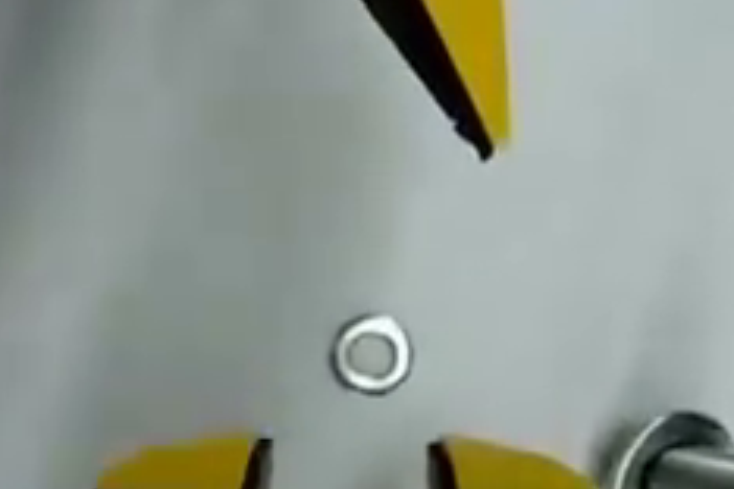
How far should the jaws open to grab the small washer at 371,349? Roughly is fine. The small washer at 371,349 measures 2 centimetres across.
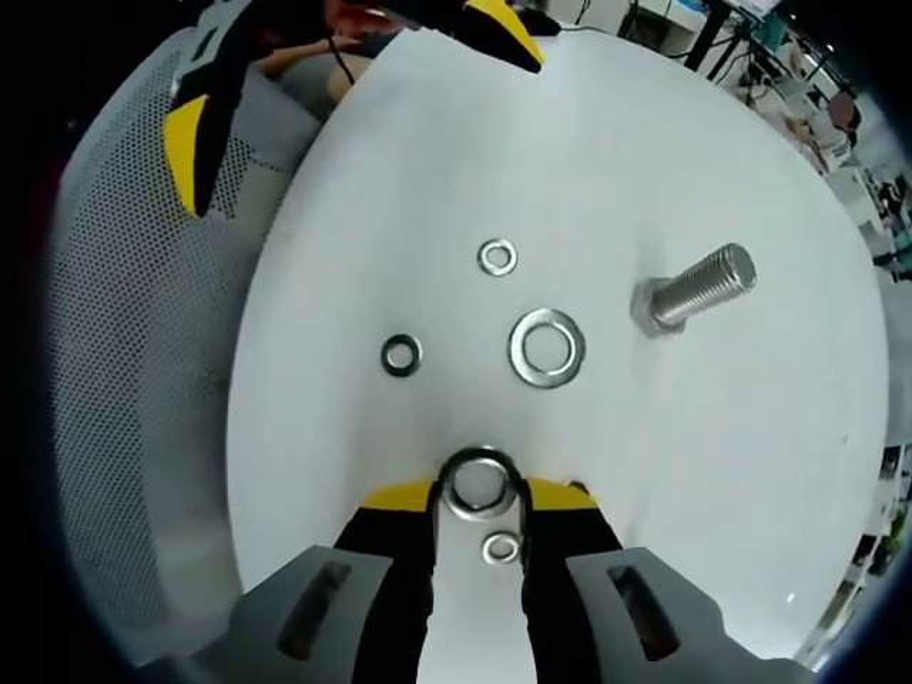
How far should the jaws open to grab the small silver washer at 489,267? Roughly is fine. The small silver washer at 489,267 measures 2 centimetres across.
